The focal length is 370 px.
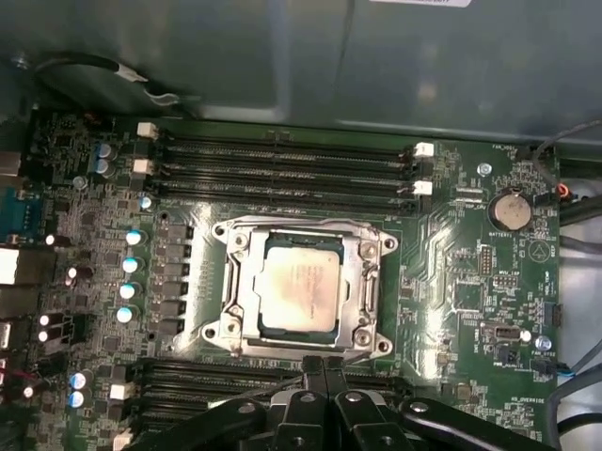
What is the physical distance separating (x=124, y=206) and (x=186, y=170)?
0.132 ft

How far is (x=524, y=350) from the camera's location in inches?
7.96

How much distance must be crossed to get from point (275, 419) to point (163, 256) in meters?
0.128

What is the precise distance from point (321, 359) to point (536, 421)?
13.7 cm

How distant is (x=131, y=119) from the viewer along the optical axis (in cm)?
21.4

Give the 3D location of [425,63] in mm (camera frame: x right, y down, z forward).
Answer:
(49, -64, 143)

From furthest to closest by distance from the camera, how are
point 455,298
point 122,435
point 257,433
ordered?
point 455,298 > point 122,435 > point 257,433

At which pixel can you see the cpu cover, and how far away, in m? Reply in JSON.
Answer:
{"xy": [366, 283], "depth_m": 0.199}

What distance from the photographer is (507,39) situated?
125mm

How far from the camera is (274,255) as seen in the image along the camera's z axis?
19.8cm

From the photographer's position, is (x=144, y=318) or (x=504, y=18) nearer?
(x=504, y=18)

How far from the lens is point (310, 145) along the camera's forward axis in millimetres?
209

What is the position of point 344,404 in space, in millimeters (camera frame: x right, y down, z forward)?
(13, 51, 109)

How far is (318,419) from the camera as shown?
98mm

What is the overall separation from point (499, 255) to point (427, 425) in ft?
0.445

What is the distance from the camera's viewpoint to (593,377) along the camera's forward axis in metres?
0.168

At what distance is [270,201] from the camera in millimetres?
206

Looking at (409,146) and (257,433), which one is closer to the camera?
(257,433)
